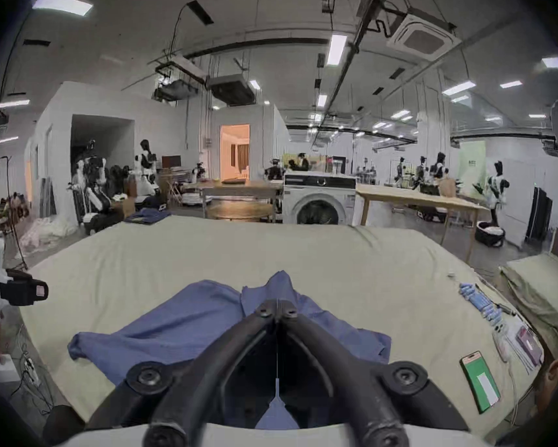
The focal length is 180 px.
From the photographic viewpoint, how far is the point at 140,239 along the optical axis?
0.745 metres

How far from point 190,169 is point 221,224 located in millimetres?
5614

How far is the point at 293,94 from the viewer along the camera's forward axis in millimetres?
7223

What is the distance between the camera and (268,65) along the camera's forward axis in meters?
5.621

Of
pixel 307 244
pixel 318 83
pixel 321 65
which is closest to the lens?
pixel 307 244

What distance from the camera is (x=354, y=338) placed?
0.315 m

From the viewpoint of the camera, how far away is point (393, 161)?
20.705 feet

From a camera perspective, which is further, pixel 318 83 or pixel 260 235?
pixel 318 83

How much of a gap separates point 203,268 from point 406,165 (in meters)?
7.179

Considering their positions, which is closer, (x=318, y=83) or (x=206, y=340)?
(x=206, y=340)

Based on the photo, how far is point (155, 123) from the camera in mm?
4115

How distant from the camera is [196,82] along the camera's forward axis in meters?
4.522

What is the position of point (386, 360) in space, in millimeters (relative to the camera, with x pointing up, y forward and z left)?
(-271, 259, -212)

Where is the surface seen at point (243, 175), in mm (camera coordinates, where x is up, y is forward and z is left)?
(1807, 6757, 1359)

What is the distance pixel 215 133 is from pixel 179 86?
7.416 feet

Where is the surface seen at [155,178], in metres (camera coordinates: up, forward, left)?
(1.008, 3.512, 2.789)

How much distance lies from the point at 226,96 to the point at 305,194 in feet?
17.481

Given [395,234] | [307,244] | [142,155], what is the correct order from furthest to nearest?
[142,155] → [395,234] → [307,244]

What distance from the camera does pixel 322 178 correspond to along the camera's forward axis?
1392 mm

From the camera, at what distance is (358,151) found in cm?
708.0

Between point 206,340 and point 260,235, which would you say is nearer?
point 206,340

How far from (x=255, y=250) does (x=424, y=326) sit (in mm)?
640

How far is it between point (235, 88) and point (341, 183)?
5008mm
